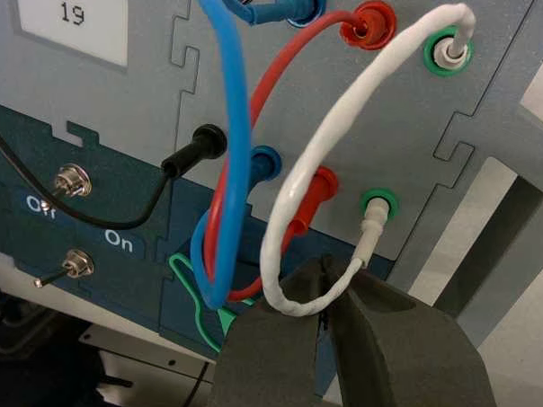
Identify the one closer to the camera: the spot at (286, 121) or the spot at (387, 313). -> In this photo, of the spot at (286, 121) and the spot at (387, 313), the one closer to the camera is the spot at (387, 313).
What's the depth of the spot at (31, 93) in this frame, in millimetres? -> The spot at (31, 93) has a depth from the camera of 173 mm.
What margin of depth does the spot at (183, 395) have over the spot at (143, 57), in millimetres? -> The distance from the camera to the spot at (183, 395) exceeds that to the spot at (143, 57) by 397 mm.
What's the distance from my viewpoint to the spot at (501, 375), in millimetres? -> The camera depth at the spot at (501, 375) is 267 mm.
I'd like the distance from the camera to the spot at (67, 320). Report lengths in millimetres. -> By my estimate, the spot at (67, 320) is 608 mm from the camera.
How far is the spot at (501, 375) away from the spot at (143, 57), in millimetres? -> The spot at (501, 375) and the spot at (143, 57) are 306 mm apart.
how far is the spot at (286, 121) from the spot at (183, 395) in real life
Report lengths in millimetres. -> The spot at (286, 121) lies at a distance from the spot at (183, 395) of about 518 mm.
